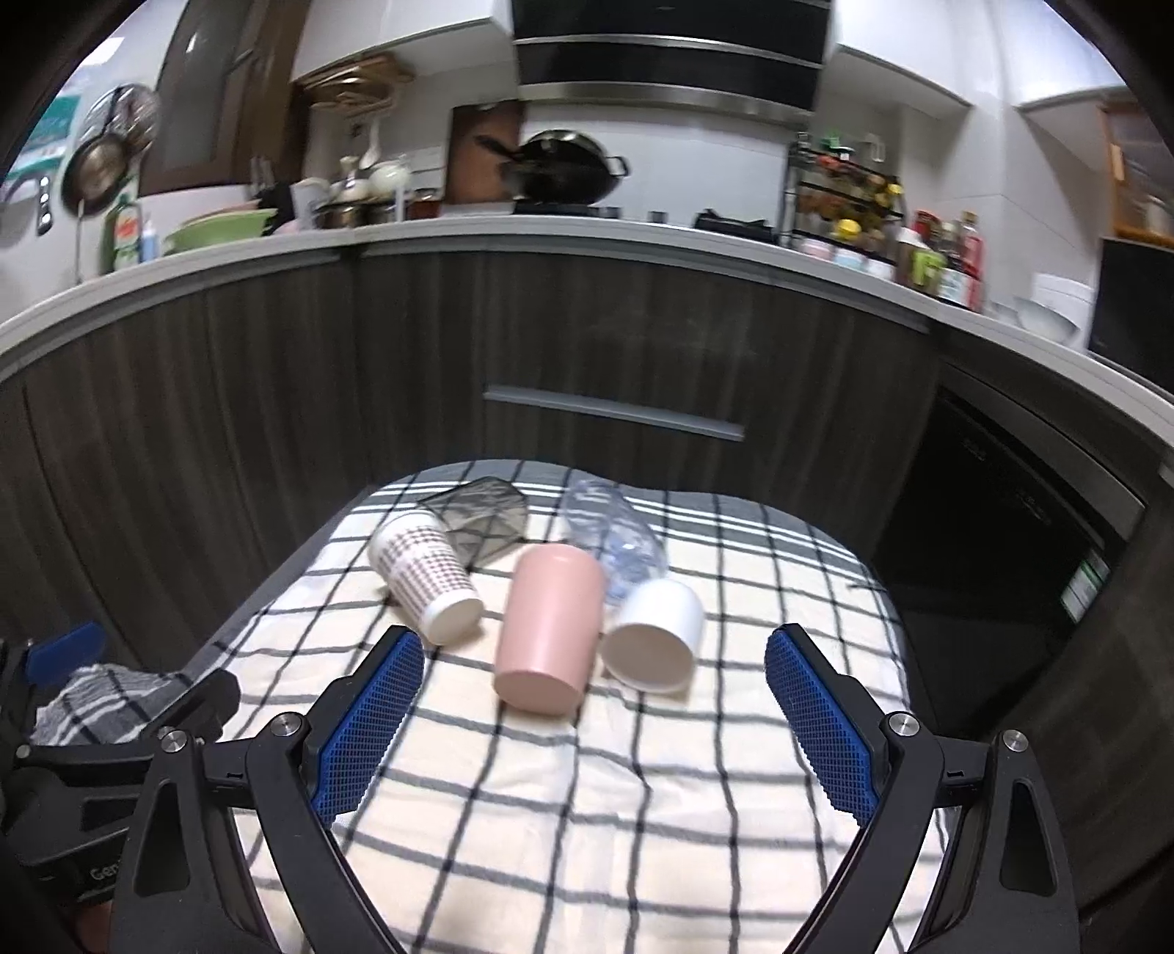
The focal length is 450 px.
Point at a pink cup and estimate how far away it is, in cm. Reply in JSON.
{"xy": [547, 630], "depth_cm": 27.6}
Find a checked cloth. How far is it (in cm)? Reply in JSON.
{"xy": [588, 806], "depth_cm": 22.5}
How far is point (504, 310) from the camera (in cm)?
89.1
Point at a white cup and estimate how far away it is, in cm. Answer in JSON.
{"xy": [654, 634], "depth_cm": 28.0}
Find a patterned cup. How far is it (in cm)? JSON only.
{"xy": [425, 576], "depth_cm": 30.9}
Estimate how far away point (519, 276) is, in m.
0.846
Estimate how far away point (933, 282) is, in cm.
72.9
